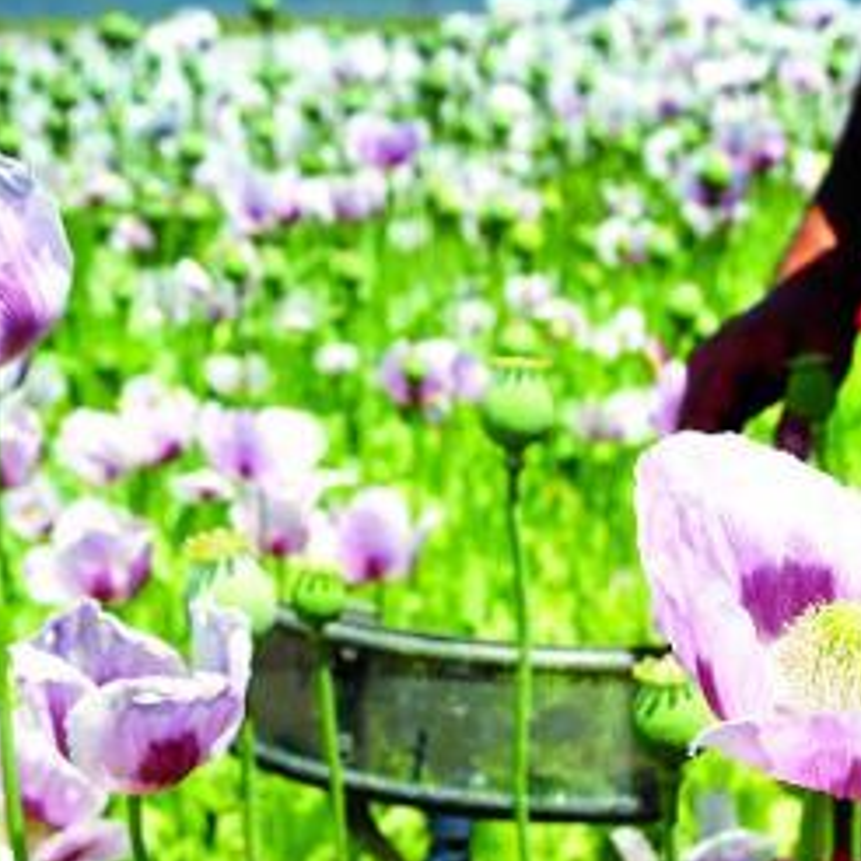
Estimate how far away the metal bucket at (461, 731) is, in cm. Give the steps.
Endpoints: (248, 705), (649, 754)
Actual size ≈ 24.5 cm
Size in pixels = √((649 - 248)² + (754 - 705)²) = 404 px
Focal length ≈ 2040 px
Depth = focal length × actual size / size in pixels = 2040 × 24.5 / 404 = 123.7 cm
